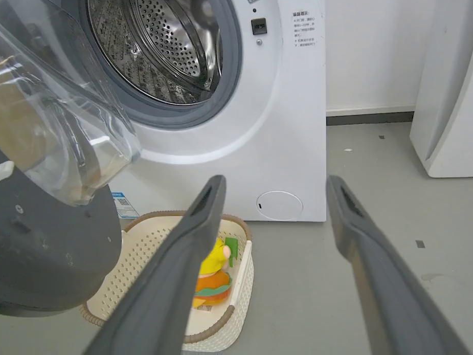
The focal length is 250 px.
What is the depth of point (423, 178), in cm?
73.3
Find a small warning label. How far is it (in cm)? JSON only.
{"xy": [127, 212], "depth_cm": 71.9}
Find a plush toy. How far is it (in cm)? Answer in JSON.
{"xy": [211, 290], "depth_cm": 49.7}
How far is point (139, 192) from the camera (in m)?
0.648
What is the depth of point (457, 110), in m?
0.564
